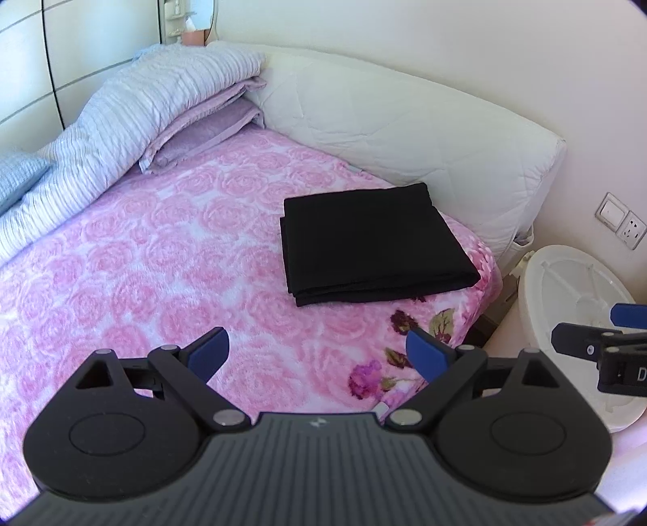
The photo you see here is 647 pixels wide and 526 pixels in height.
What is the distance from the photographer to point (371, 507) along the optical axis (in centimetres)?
3.7

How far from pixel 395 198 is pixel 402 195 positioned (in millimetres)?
24

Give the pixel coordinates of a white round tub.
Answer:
[582,316]

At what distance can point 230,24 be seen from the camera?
0.828m

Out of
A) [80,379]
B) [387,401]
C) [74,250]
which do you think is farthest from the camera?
[74,250]

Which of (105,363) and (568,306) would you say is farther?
(568,306)

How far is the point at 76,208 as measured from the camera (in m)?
0.571

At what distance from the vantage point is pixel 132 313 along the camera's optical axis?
45.7cm

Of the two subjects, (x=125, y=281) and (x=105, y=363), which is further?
(x=125, y=281)

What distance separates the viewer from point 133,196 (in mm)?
674

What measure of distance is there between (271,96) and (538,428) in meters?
0.944

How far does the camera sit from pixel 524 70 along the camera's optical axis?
461 millimetres

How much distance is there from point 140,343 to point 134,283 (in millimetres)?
138

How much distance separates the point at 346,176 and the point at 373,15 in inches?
18.65

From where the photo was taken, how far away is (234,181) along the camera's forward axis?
2.368ft

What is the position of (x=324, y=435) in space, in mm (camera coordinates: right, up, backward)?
(1, -36, -57)

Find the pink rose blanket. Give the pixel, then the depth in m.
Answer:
[162, 259], 0.546 m

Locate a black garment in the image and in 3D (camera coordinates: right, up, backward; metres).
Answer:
[374,243], at (0.094, 0.038, -0.530)

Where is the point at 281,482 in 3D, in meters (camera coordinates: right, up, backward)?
(-0.007, -0.039, -0.043)

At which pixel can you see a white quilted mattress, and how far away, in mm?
(404,117), 619 mm

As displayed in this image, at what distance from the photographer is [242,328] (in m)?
0.468
